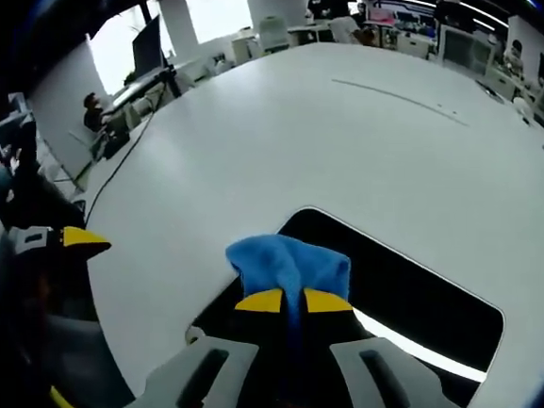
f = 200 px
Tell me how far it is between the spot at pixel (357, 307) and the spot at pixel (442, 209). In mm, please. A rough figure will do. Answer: 127
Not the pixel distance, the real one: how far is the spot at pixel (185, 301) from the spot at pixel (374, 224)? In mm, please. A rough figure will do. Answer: 176
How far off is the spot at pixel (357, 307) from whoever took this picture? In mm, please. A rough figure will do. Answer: 113
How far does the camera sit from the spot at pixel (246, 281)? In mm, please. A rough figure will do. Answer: 121
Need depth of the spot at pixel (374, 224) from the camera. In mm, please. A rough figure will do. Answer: 152
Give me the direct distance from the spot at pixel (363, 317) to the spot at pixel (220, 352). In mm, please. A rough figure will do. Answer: 98
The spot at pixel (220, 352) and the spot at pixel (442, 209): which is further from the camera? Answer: spot at pixel (442, 209)
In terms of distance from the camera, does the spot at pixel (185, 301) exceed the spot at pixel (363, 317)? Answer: yes
